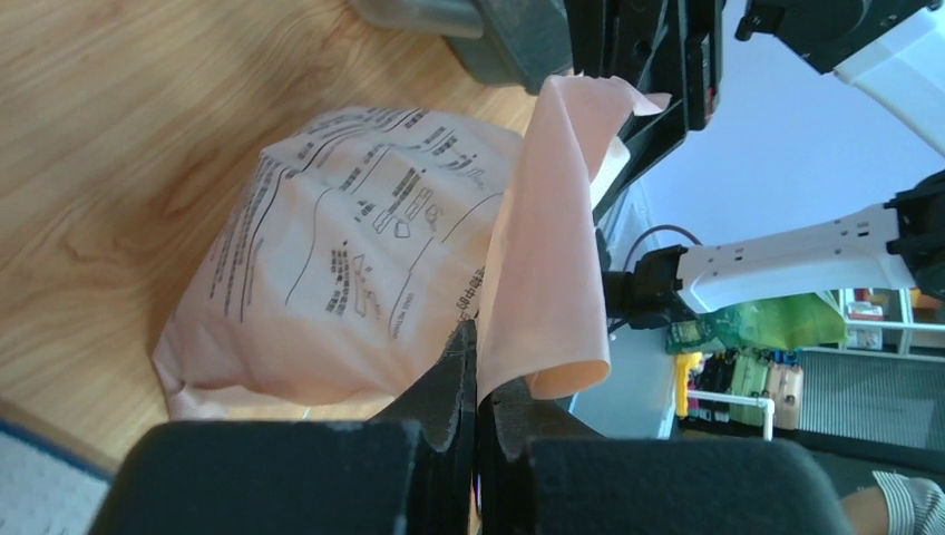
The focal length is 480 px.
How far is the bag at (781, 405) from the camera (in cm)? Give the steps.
True span ~ 50.8 cm
Endpoints: (780, 428), (785, 364)
Span in pixels = sqrt((785 - 780)**2 + (428 - 364)**2) = 64 px
Distance from the camera = focal length * true span / span in pixels = 480 * 50.8 / 64 = 381.0 cm
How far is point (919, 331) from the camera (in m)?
3.310
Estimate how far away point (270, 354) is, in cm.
20.3
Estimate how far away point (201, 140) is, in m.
0.261
